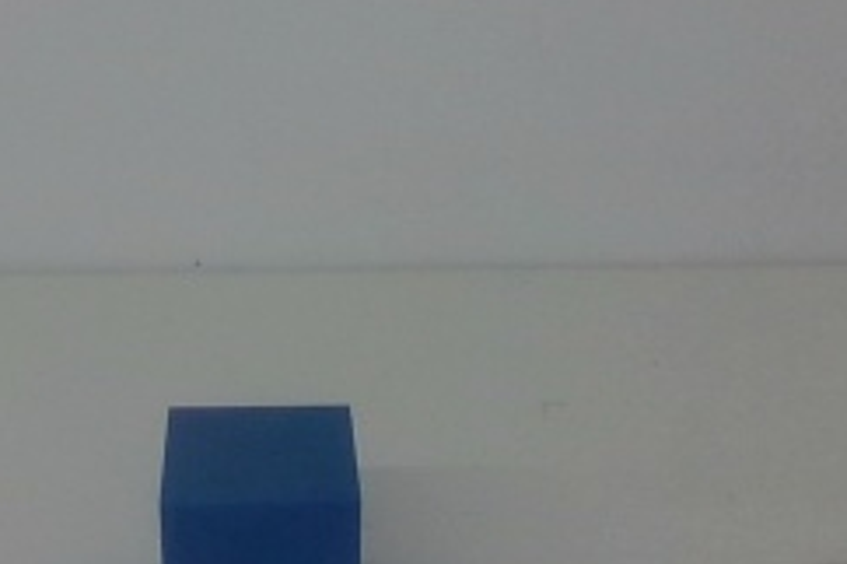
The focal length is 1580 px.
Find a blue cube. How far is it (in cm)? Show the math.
Location: (257, 460)
Edge pixels: (162, 535), (358, 535)
Size in pixels = 358 − 162 = 196 px
True size ≈ 5.0 cm
Depth = focal length × true size ÷ size in pixels = 1580 × 5.0 ÷ 196 = 40.3 cm
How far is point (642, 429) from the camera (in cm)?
53.5
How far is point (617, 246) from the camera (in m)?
0.651
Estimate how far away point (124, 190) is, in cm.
64.3
